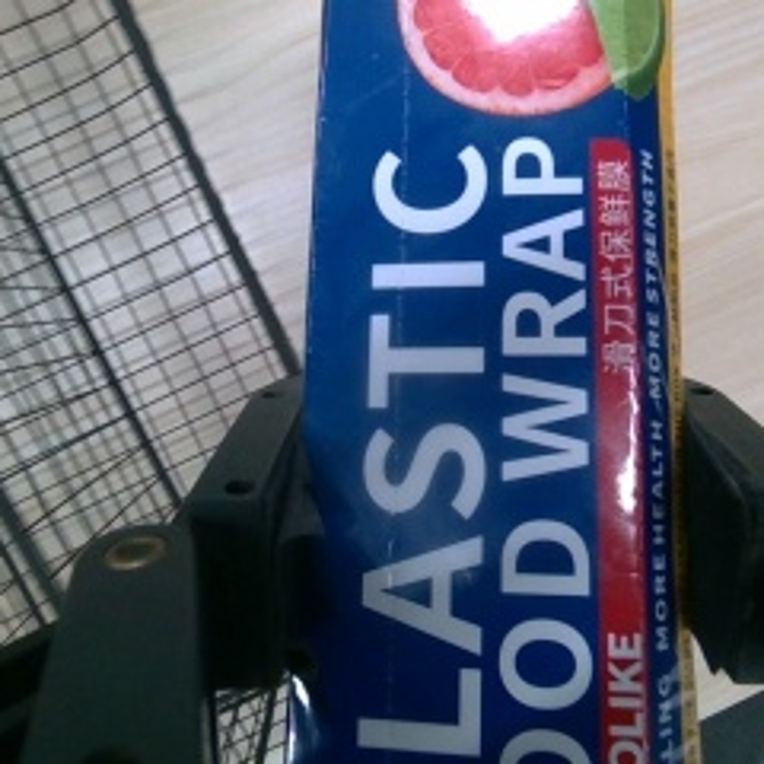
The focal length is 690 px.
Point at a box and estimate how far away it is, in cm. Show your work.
Location: (498, 415)
Opposite edges: (307, 382), (673, 382)
Size in pixels = 673 - 307 = 366 px
Physical size ~ 4.4 cm
Depth = focal length * physical size / size in pixels = 690 * 4.4 / 366 = 8.3 cm
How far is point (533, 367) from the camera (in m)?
0.081
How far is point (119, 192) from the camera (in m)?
0.278
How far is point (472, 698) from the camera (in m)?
0.077
